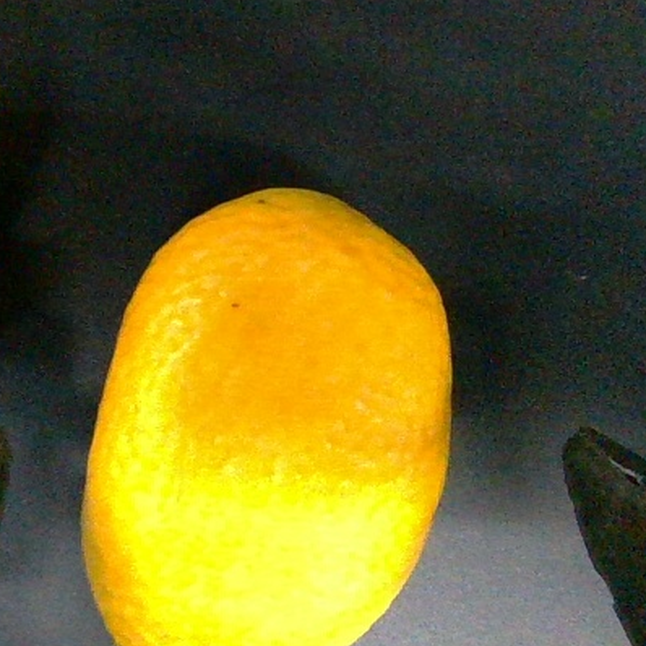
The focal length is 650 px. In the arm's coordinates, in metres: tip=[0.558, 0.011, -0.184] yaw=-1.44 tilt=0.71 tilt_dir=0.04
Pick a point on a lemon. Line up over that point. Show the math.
Lemon: at (270, 435)
Spot straight below the gripper: (279, 451)
Offset right in the image ~ -0.005 m
Offset up in the image ~ 0.003 m
Image right, in the arm's axes = (cos(yaw), sin(yaw)) = (cos(-1.44), sin(-1.44)) = (0.130, -0.991)
Image up, in the arm's axes = (-sin(yaw), cos(yaw)) = (0.991, 0.130)
Move = offset right * image right + offset up * image up = -0.005 * (0.130, -0.991) + 0.003 * (0.991, 0.130) = (0.002, 0.005) m
New position = tip + move = (0.558, 0.011) + (0.002, 0.005) = (0.560, 0.016) m
Length of the move = sqrt(0.002**2 + 0.005**2) = 0.005 m
Lined up to begin with (within 0.02 m)? 0.005 < 0.02, so yes
